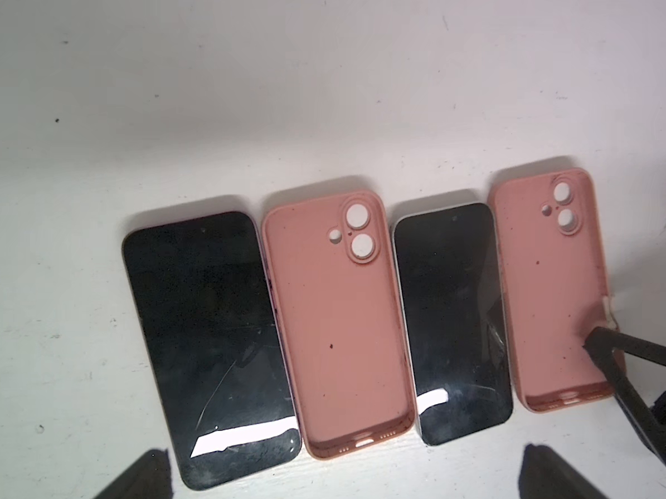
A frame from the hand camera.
Sanity check: how long is the bare black phone at pixel (210, 343) really in m? Roughly is fine.
0.15 m
What is the maximum extent of the empty pink phone case at pixel (334, 332) in m? Roughly is fine.
0.15 m
Determine whether the bare black phone at pixel (210, 343) is wider than 0.1 m.
no
how wide would u say the empty pink phone case at pixel (334, 332) is
In m, please. Roughly is fine.
0.08 m
What's the distance from my viewpoint to the empty pink phone case at pixel (334, 332) in m? Roughly is fine.
0.24 m
Quick one: depth of the bare black phone at pixel (210, 343) in m? Roughly is fine.
0.22 m
